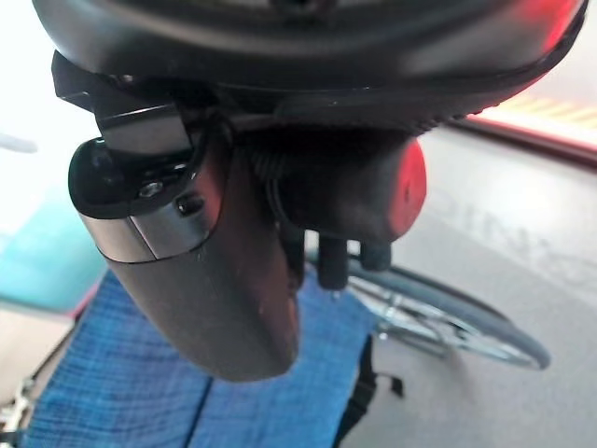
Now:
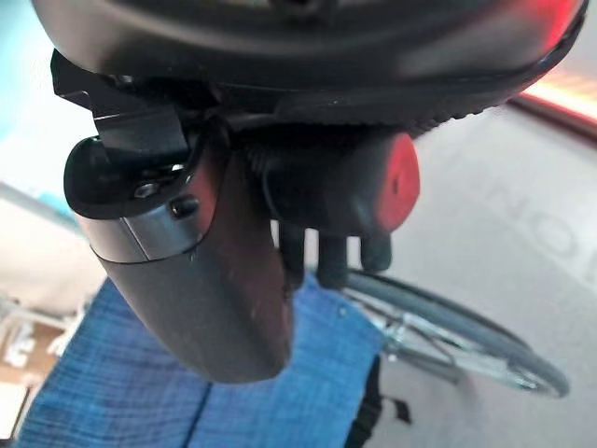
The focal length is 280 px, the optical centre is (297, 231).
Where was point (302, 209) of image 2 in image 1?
on the gripper
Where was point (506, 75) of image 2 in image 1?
on the gripper
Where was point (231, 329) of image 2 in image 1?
on the gripper
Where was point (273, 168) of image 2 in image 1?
moved
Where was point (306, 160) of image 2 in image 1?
moved
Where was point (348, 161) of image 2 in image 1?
moved
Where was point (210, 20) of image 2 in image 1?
on the gripper
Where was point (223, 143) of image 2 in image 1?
on the gripper
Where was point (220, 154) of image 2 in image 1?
on the gripper
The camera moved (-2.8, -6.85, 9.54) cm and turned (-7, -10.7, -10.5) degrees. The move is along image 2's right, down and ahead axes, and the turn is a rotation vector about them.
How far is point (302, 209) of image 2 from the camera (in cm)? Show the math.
Same point in image 1: it moves with the camera, so can't triangulate
Depth by eye ≈ 8.0 cm
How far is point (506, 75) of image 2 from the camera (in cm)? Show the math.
Same point in image 1: it moves with the camera, so can't triangulate
Depth by eye ≈ 5.2 cm
